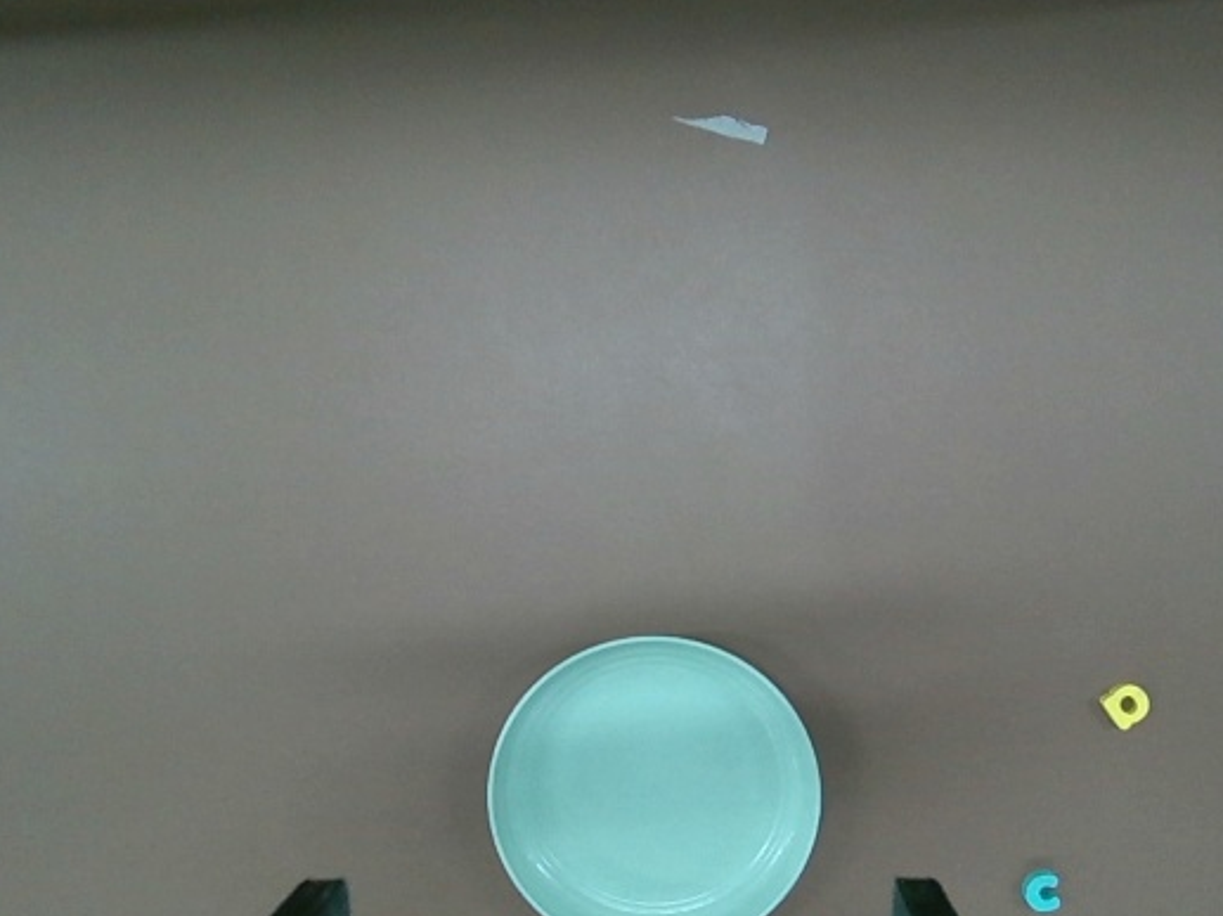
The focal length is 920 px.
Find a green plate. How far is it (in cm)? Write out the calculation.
Location: (656, 779)
Edge pixels: (488, 796), (819, 796)
Apparent span = 819 - 488 = 331 px
Real span: about 19.8 cm
Depth = focal length * real span / apparent span = 920 * 19.8 / 331 = 55.0 cm
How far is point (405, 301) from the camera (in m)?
0.54
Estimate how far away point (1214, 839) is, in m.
0.57
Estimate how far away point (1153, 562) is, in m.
0.56
